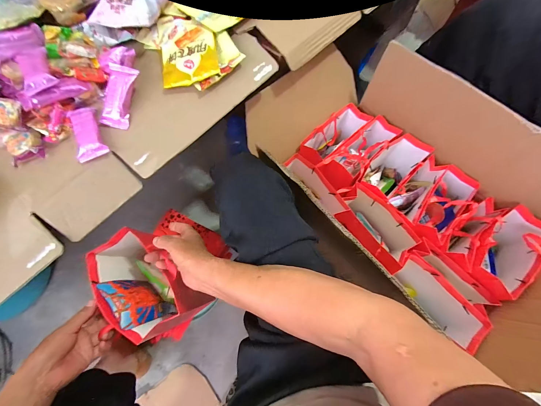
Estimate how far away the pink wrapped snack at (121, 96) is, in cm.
41.0
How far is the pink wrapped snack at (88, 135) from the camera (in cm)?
40.0
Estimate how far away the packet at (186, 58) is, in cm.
43.8
